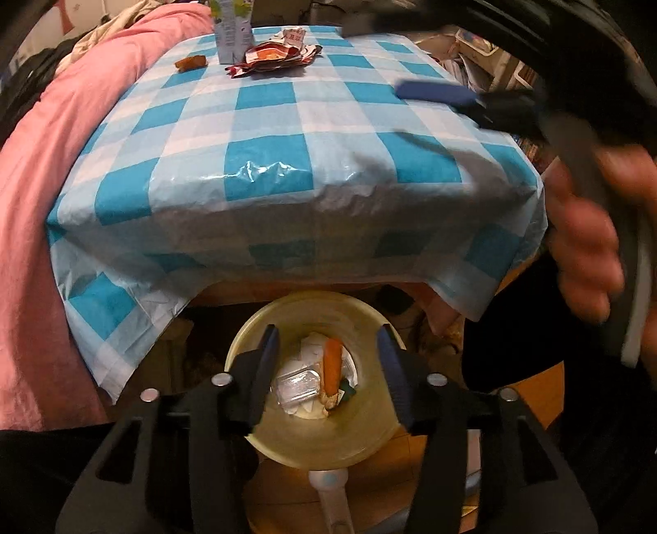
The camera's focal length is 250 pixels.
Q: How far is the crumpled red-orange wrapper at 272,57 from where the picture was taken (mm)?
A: It's about 205 mm away.
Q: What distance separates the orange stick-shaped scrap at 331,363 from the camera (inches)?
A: 15.9 in, roughly.
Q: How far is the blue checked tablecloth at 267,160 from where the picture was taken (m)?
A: Estimated at 0.147 m.
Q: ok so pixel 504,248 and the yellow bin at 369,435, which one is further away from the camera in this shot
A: I'd go with the yellow bin at 369,435.
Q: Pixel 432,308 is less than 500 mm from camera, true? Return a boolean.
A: True
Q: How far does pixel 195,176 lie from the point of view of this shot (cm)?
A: Estimated at 13.8 cm.
